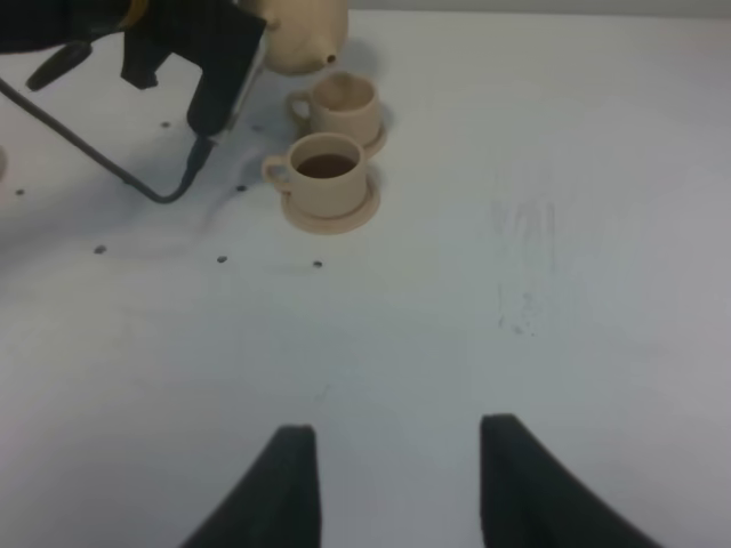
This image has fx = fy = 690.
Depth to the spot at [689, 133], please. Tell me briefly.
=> 55.4 cm from the camera.
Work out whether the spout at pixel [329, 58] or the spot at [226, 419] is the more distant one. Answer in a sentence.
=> The spout at pixel [329, 58], it's more distant.
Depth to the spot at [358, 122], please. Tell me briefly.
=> Maybe 52.3 cm.
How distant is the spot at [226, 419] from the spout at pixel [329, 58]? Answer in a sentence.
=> That's roughly 24.5 cm.
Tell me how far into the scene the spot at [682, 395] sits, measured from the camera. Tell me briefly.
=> 39.8 cm.
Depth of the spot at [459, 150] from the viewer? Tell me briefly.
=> Roughly 55.3 cm.
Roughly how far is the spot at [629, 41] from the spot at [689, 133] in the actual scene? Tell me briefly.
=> About 13.8 cm, straight-line.
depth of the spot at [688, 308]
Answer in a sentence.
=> I'd say 43.9 cm.
